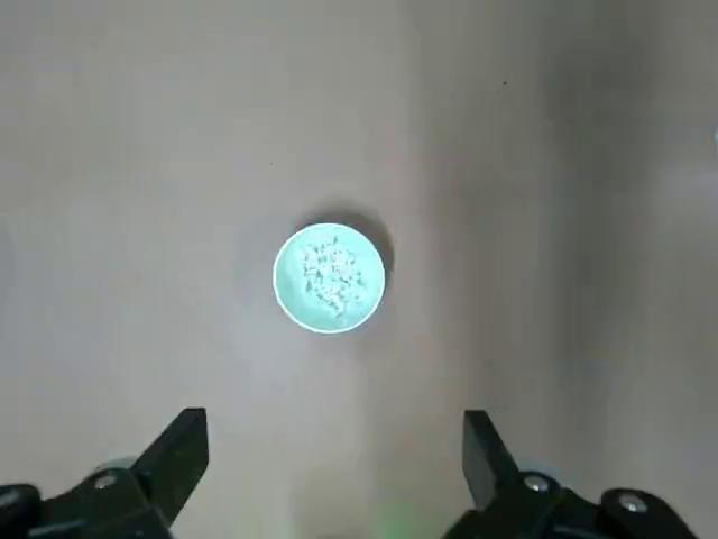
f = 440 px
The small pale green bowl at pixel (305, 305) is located 41.0 cm from the end effector's fingertips.
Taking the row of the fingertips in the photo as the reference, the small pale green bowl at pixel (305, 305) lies above it.
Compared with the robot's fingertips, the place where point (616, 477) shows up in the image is lower.
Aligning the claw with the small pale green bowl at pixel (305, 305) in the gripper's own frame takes 7.0 cm left and 4.0 cm down.
